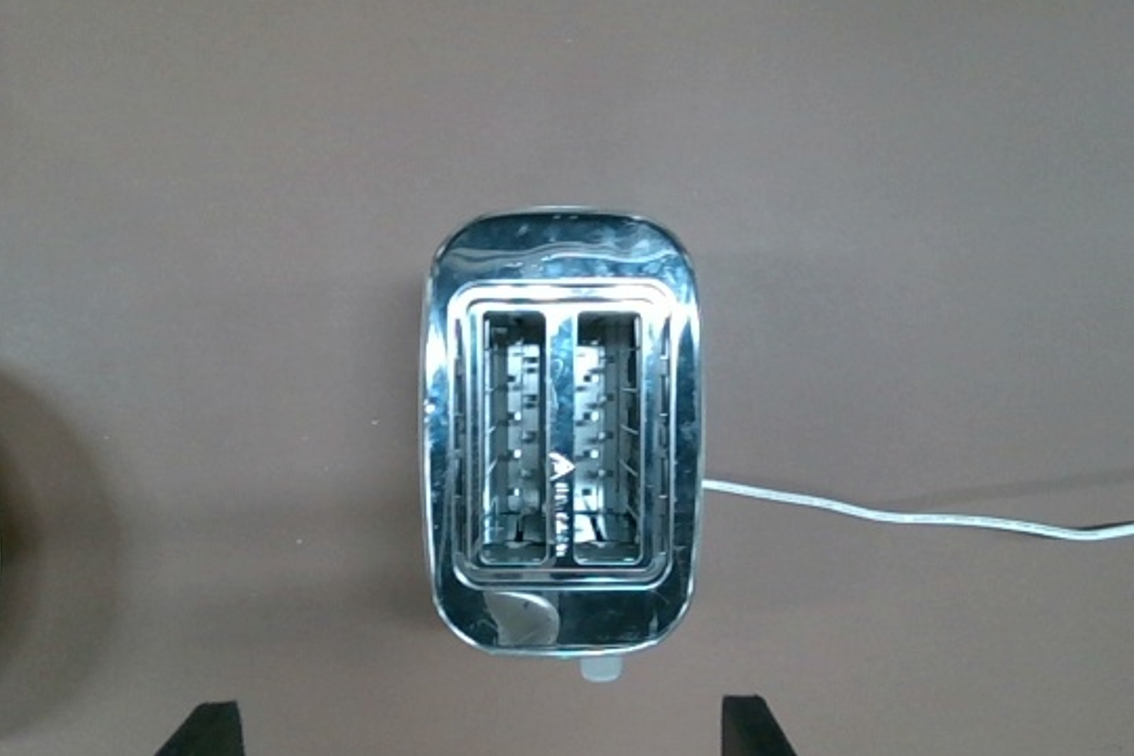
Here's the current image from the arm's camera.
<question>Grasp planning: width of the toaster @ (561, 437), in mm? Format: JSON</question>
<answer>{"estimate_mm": 154}</answer>
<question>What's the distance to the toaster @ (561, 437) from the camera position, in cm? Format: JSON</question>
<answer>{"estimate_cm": 44.6}</answer>
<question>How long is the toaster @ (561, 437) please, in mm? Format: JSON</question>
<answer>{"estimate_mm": 244}</answer>
